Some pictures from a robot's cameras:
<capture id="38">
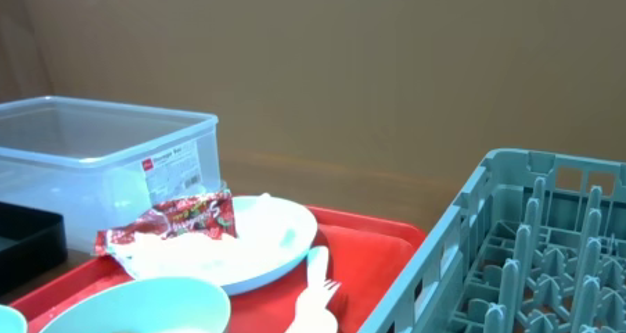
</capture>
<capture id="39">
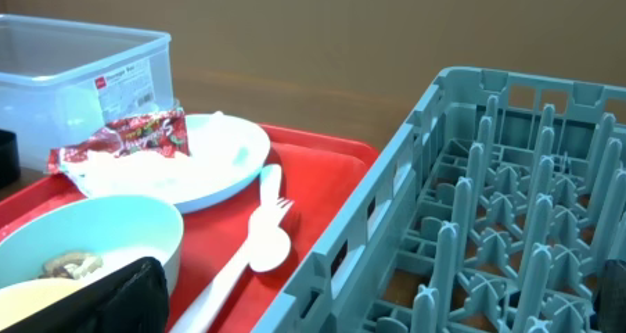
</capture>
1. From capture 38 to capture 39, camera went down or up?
Down.
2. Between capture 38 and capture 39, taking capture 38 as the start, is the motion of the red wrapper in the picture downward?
No.
